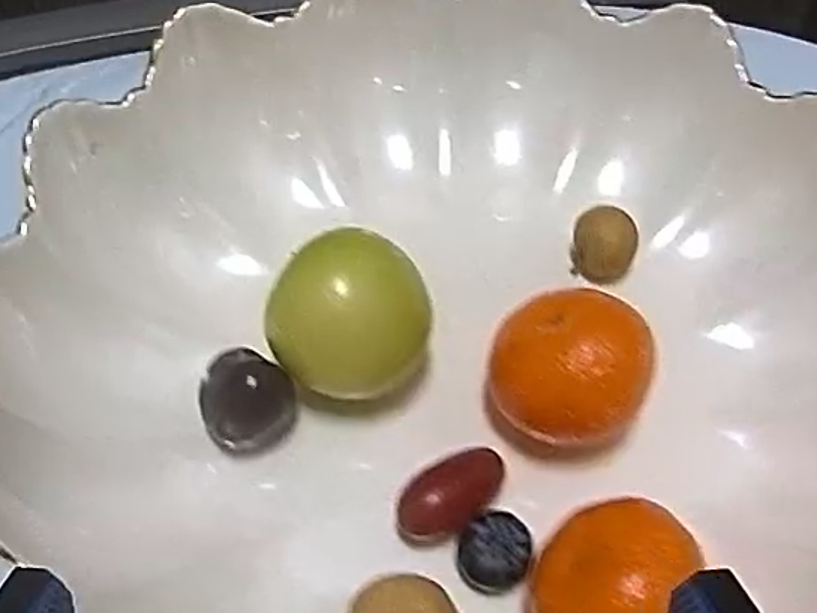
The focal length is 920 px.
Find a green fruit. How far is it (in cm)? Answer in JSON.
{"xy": [351, 303], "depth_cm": 25.1}
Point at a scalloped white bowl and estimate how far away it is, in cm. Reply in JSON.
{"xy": [810, 432], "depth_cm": 25.8}
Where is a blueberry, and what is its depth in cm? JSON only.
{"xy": [493, 553], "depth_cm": 23.8}
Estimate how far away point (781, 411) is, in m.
0.268
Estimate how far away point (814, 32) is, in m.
0.592
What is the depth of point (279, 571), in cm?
24.9
